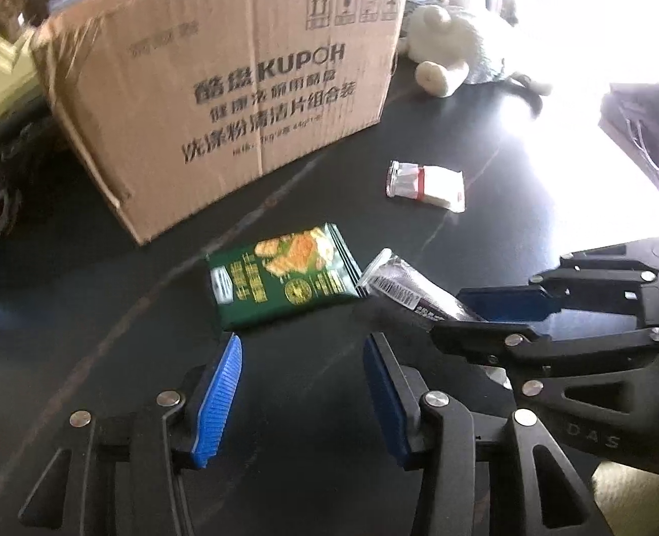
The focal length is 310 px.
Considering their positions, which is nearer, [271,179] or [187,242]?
[187,242]

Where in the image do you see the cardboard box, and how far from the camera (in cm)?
(230, 89), 14.3 cm

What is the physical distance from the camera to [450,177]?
228 mm

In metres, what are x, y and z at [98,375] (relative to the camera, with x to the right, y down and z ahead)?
(-0.136, 0.066, 0.140)

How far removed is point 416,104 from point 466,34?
141 millimetres

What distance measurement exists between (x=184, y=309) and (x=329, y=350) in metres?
0.09

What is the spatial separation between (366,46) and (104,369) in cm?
27.3

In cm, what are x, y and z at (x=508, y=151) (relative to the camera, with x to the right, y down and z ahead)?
(19.2, -12.0, 27.4)

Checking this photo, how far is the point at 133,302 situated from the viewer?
166mm

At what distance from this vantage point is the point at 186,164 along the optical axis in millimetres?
162

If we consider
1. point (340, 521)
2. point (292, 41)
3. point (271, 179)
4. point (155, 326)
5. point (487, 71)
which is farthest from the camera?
point (487, 71)

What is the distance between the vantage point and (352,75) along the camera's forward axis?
193 millimetres

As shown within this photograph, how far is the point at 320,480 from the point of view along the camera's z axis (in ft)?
0.43

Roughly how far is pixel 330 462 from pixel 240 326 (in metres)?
0.09

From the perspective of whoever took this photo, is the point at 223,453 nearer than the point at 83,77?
No

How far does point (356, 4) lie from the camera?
140 millimetres

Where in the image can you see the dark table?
(53, 322)

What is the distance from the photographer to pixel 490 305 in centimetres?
14.8

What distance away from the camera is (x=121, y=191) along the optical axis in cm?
14.1
